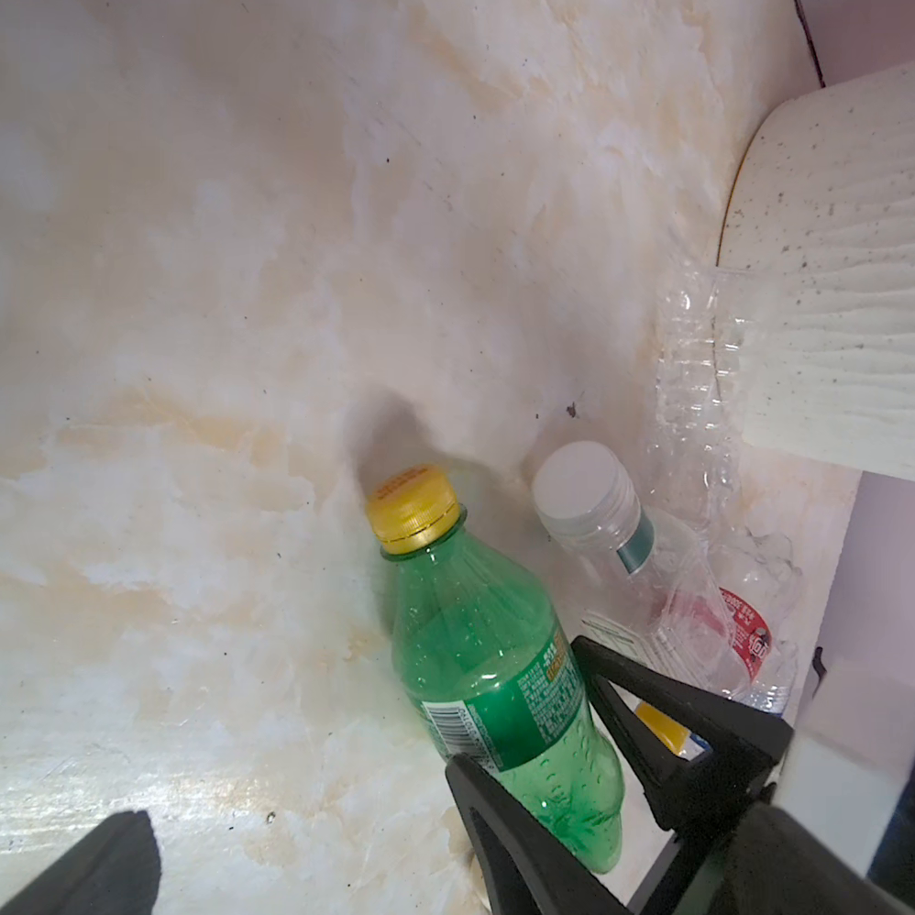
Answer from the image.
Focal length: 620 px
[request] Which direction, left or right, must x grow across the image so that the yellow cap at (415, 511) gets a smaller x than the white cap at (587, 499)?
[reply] right
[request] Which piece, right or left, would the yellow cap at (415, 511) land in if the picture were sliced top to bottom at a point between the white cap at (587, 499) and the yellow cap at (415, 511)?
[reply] left
